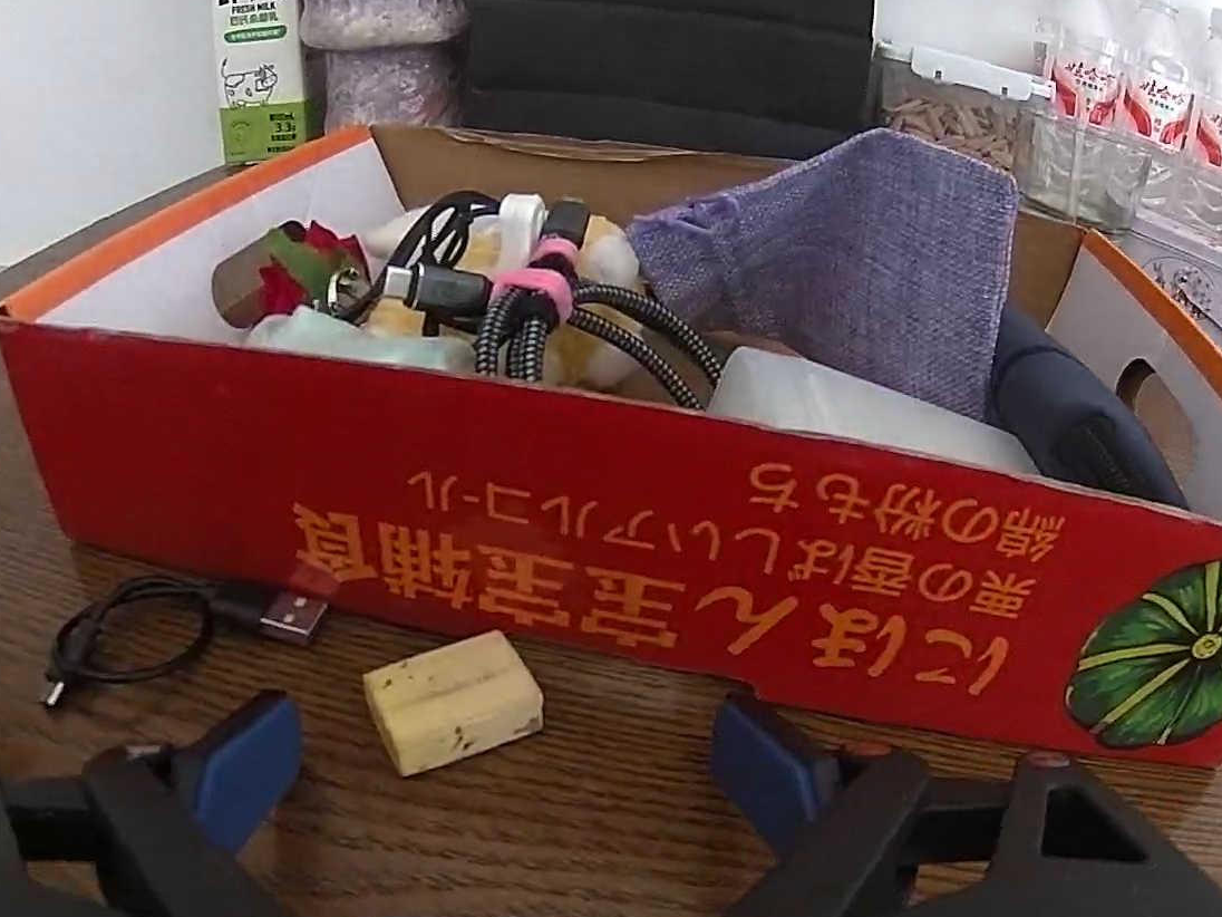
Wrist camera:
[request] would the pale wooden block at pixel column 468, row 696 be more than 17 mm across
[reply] Yes.
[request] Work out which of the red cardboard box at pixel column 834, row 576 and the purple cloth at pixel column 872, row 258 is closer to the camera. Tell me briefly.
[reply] Going with the red cardboard box.
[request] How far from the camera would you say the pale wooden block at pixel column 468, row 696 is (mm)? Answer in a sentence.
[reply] It's about 163 mm away.
